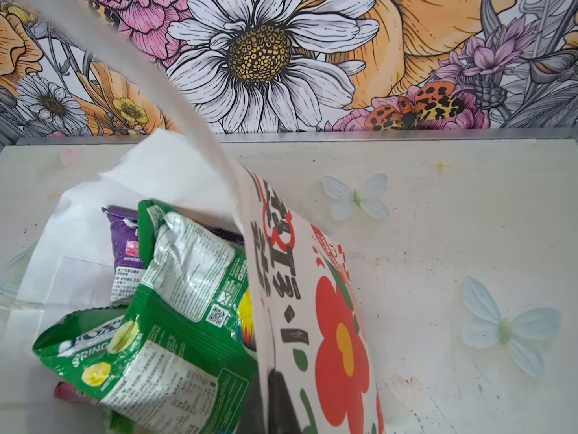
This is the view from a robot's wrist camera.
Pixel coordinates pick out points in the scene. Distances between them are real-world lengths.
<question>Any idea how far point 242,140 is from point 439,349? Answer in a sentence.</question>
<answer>Going straight from point 242,140 to point 439,349 covers 17.7 inches.</answer>
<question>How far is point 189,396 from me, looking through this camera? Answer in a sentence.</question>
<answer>From the look of it, point 189,396 is 5.9 inches from the camera.</answer>
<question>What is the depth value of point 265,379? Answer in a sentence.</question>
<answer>Point 265,379 sits 3.0 inches from the camera.</answer>
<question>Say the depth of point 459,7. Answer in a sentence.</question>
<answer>The z-distance from the camera to point 459,7 is 14.5 inches.</answer>
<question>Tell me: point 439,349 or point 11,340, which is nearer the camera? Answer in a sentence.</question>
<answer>When point 439,349 and point 11,340 are compared by distance to the camera, the closer is point 11,340.</answer>
